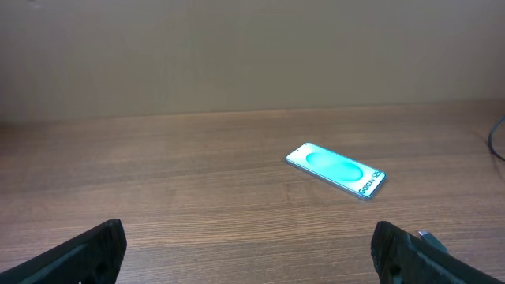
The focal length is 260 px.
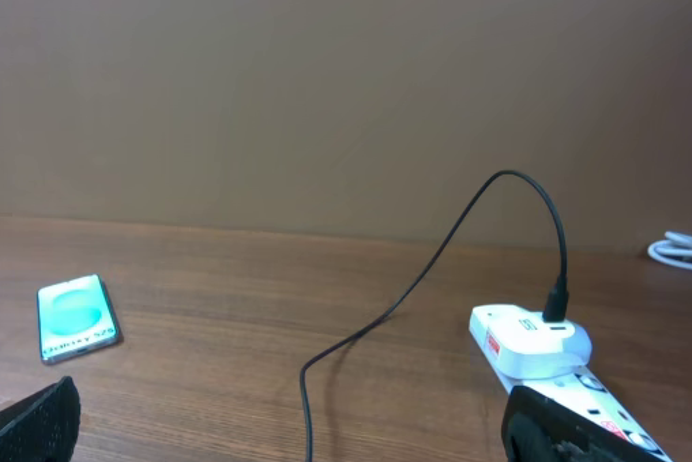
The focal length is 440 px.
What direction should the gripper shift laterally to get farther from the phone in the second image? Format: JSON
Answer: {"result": "right"}
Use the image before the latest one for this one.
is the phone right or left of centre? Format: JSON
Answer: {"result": "right"}
